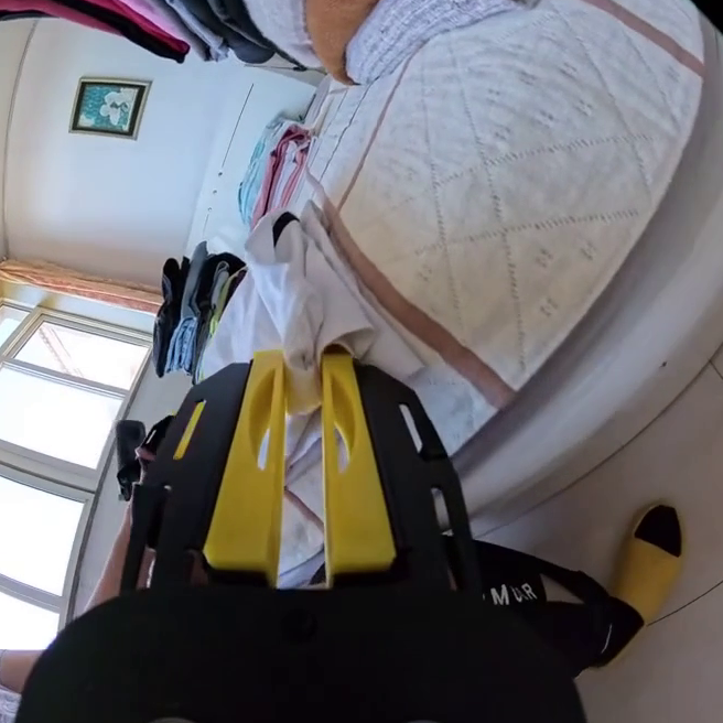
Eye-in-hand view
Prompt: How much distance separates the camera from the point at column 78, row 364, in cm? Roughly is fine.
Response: 178 cm

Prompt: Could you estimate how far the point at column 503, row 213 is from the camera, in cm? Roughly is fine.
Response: 12 cm

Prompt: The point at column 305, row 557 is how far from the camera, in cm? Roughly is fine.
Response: 29 cm

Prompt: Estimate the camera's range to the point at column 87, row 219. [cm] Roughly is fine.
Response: 180 cm

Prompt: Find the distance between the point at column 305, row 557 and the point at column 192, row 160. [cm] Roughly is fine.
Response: 262 cm

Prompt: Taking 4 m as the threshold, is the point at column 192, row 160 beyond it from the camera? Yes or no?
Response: No

